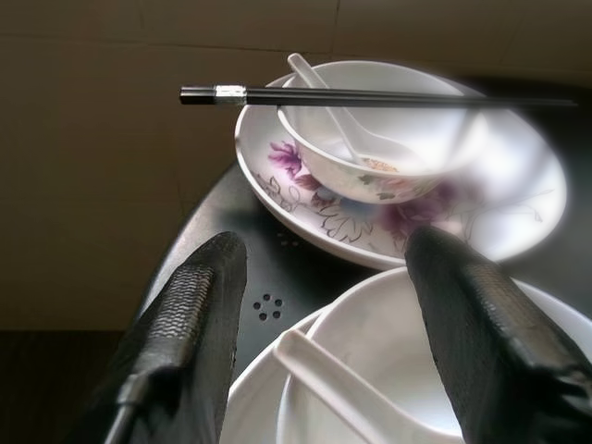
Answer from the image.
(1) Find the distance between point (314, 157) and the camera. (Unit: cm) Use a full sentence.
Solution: Point (314, 157) has a depth from the camera of 22.1 cm.
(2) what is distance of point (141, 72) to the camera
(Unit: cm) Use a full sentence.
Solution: Along the camera's viewing axis, point (141, 72) is 42.0 cm out.
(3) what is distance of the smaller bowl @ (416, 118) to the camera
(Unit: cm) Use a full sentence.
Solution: In this image, the depth of the smaller bowl @ (416, 118) is roughly 27.3 cm.
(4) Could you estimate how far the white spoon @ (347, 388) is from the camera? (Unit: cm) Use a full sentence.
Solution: The distance between the lens and the white spoon @ (347, 388) is 12.9 cm.
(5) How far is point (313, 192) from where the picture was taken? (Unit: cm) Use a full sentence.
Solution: Point (313, 192) has a depth from the camera of 25.5 cm.
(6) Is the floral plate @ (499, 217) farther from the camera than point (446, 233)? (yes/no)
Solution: Yes.
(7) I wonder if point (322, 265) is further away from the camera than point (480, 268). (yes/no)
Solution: Yes.
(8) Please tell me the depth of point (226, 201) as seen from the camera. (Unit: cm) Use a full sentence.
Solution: The estimated depth of point (226, 201) from the camera is 25.9 cm.
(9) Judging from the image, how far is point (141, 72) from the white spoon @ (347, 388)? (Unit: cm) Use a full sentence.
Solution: Going straight from point (141, 72) to the white spoon @ (347, 388) covers 41.2 cm.
